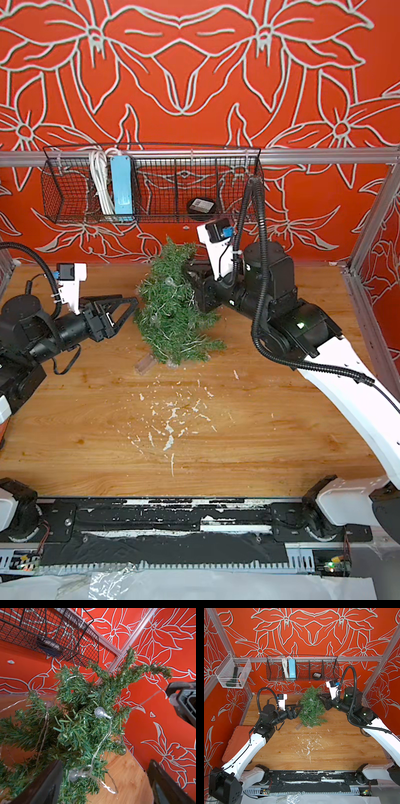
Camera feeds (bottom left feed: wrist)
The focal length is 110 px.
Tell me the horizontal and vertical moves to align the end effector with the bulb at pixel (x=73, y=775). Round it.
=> left: 5 centimetres and down: 7 centimetres
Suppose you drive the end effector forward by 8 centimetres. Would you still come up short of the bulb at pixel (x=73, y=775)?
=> no
